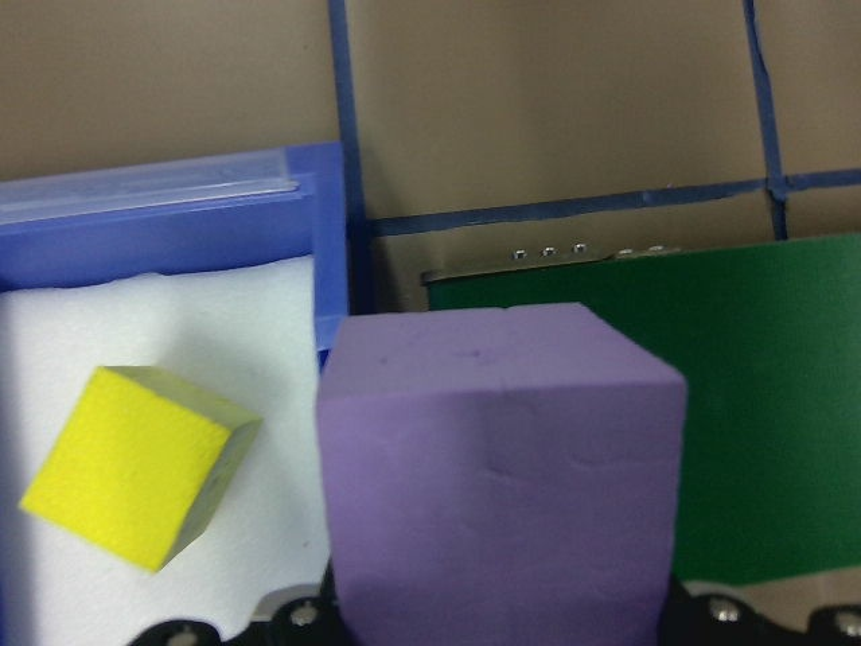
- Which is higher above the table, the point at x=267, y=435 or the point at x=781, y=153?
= point at x=267, y=435
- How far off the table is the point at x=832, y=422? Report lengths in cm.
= 7.0
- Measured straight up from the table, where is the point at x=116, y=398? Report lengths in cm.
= 9.5
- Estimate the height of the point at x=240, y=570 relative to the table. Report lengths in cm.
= 3.6
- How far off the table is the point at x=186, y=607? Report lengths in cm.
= 3.7
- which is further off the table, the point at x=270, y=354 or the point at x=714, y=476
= point at x=714, y=476
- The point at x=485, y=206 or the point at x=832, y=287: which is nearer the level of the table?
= point at x=485, y=206
